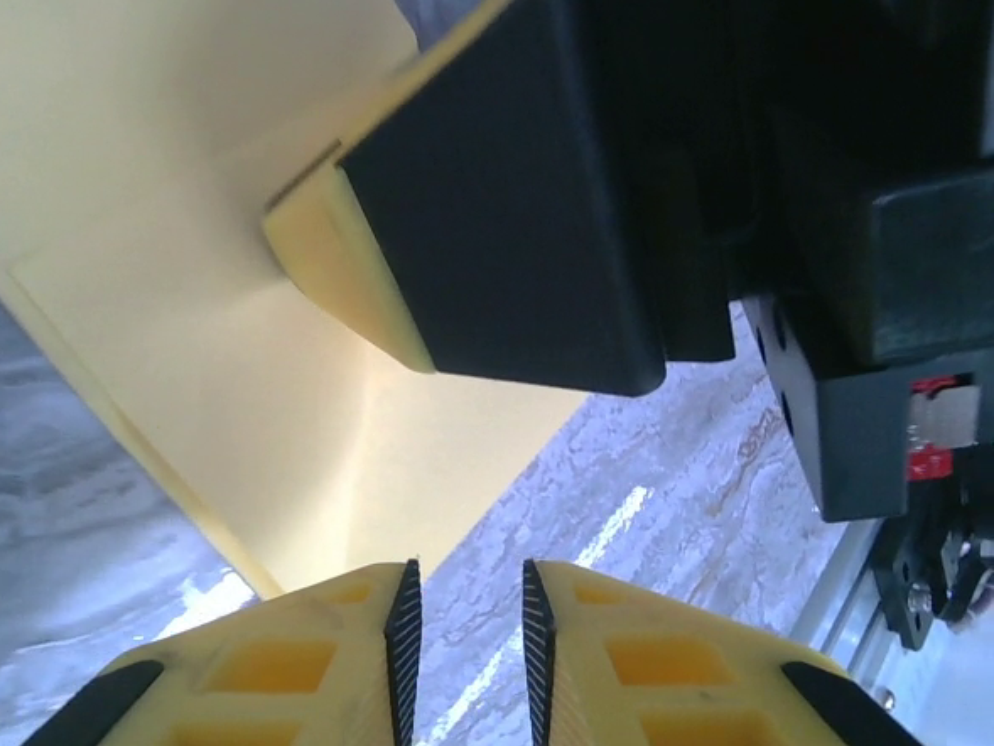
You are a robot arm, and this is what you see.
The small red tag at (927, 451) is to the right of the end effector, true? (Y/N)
Y
